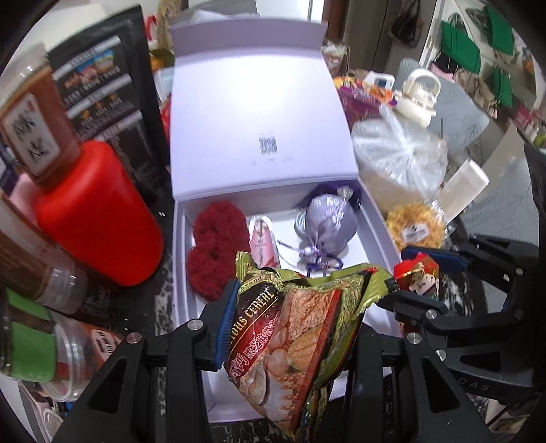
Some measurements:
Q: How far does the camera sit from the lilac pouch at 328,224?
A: 20.4cm.
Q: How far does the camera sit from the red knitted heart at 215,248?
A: 18.6cm.
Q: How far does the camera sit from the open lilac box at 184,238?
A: 21.2cm.
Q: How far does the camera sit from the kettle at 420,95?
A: 28.1cm.
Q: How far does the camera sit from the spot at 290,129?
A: 22.5cm.
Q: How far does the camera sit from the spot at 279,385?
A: 6.2cm.
